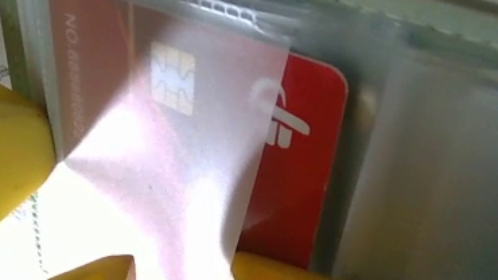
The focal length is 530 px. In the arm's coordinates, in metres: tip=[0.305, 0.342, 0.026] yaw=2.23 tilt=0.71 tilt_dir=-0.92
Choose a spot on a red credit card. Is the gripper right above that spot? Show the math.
Red credit card: at (299, 145)
Spot straight below the gripper: (206, 255)
Error right in the picture ~ 0.017 m
Error up in the picture ~ 0.031 m
Picture right, in the arm's axes = (cos(yaw), sin(yaw)) = (cos(2.23), sin(2.23)) = (-0.612, 0.790)
Picture up, in the arm's axes = (-sin(yaw), cos(yaw)) = (-0.790, -0.612)
Move = error right * picture right + error up * picture up = 0.017 * (-0.612, 0.790) + 0.031 * (-0.790, -0.612) = (-0.035, -0.006) m
Goal = tip + move = (0.305, 0.342) + (-0.035, -0.006) = (0.270, 0.336) m
Distance to move = sqrt((-0.035)**2 + (-0.006)**2) = 0.036 m
Lined up (within 0.02 m)? 0.036 >= 0.02, so no
